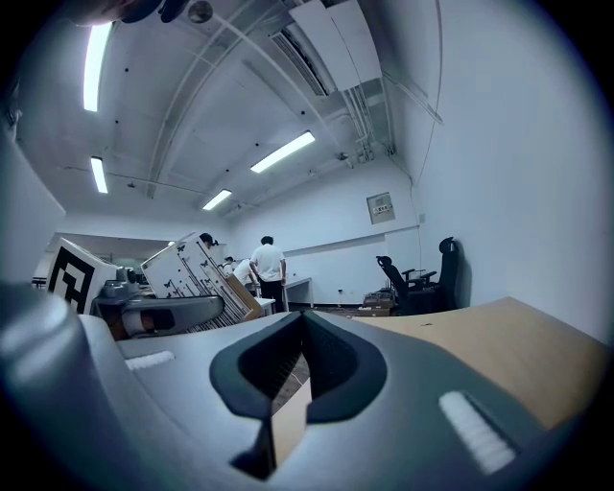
* **point (x=303, y=296) z-depth:** 3.29 meters
* **point (x=232, y=235) camera distance:** 4.76 meters
* **farthest of point (x=360, y=184) and point (x=252, y=212):** point (x=252, y=212)
* **distance camera to point (x=382, y=143):** 2.06 meters
* **nearest pick (point (x=389, y=149), point (x=342, y=112)):** point (x=342, y=112)
* **straight-line distance point (x=303, y=296) to point (x=252, y=212):** 2.81 meters
